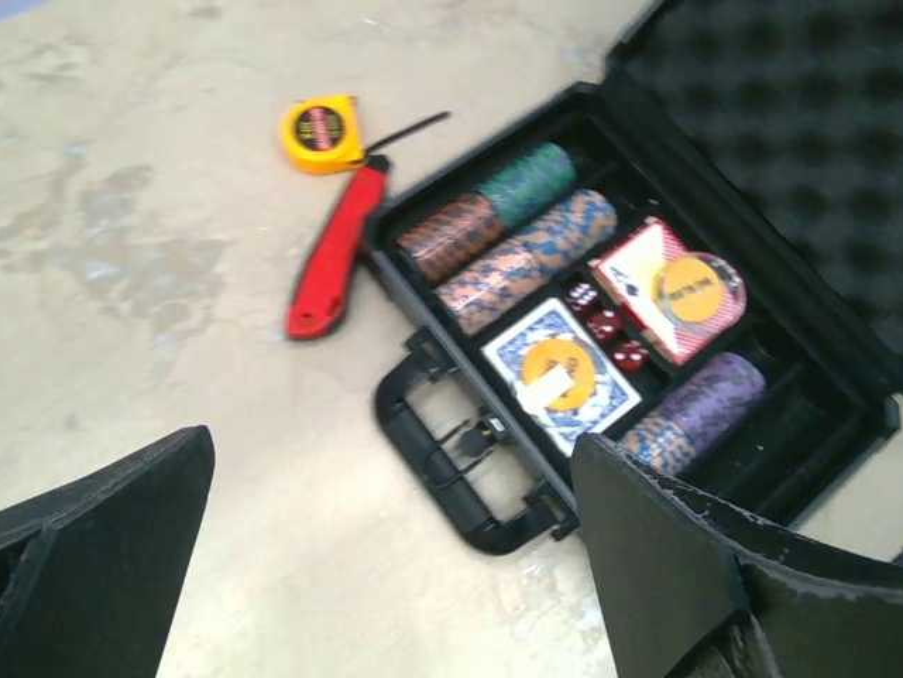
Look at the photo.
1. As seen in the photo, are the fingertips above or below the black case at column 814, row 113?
below
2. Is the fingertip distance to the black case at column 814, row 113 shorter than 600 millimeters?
yes
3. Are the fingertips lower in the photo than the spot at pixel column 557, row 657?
no
